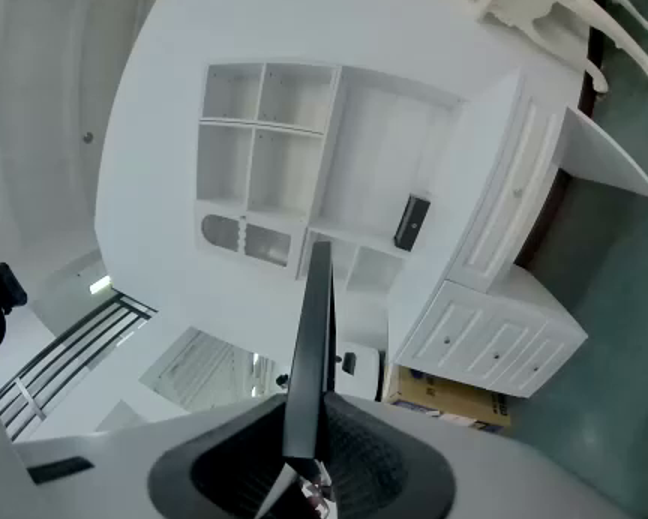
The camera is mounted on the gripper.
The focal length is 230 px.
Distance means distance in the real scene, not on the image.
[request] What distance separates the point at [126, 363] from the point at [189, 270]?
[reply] 1.08 metres
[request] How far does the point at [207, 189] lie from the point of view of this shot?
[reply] 1.13 metres
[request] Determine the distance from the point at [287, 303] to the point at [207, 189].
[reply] 0.89 metres
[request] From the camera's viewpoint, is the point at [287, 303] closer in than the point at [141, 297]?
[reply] yes
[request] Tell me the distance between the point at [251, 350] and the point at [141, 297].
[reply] 1.41 metres
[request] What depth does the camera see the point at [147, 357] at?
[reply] 1.58 metres
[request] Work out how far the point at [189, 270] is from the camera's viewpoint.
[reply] 1.65 metres
